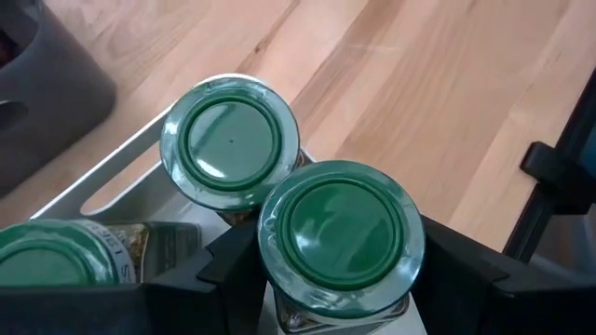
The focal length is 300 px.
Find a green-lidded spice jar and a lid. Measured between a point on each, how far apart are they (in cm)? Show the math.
Green-lidded spice jar: pixel (342, 232), depth ~ 7.9 cm
Lid: pixel (48, 250), depth ~ 8.5 cm
Offset across the image ~ 8.3 cm
Depth offset = 8.5 - 7.9 = 0.6 cm
Total distance = sqrt(offset across the image**2 + depth offset**2) = sqrt(8.3**2 + 0.6**2) = 8.3 cm
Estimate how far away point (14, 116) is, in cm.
14.4
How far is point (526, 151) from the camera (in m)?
0.23
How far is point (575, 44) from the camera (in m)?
0.26
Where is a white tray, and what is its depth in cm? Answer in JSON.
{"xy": [152, 200], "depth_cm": 19.1}
